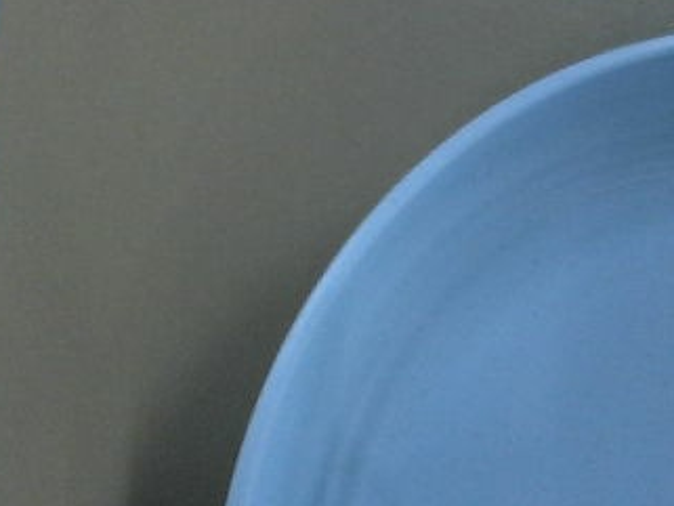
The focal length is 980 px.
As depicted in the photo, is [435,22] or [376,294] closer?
[376,294]

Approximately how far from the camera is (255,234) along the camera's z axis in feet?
0.583

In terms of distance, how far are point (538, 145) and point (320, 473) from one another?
6.7 cm

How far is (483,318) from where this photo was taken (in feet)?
0.592

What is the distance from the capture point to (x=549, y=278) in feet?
0.604

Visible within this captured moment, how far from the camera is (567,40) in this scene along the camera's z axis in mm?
195

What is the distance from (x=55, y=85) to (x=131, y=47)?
16 mm

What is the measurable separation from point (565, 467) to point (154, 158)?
0.093m

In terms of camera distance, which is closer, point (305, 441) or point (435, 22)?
point (305, 441)

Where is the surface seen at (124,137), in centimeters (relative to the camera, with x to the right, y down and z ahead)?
(-3.8, -2.1, 17.4)

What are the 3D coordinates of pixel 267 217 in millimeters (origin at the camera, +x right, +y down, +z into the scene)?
(-13, -7, 178)

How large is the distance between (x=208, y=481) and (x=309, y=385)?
27 millimetres

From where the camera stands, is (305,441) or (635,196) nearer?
(305,441)

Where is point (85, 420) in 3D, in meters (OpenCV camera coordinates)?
(-0.044, 0.029, 0.169)

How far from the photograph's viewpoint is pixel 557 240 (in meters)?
0.183

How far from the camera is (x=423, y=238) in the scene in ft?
0.552

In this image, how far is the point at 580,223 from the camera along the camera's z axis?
7.23 inches

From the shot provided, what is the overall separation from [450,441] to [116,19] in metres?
0.097

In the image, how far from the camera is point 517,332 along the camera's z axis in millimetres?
183

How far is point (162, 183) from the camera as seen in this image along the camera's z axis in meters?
0.175

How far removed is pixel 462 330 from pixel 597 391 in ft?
0.092
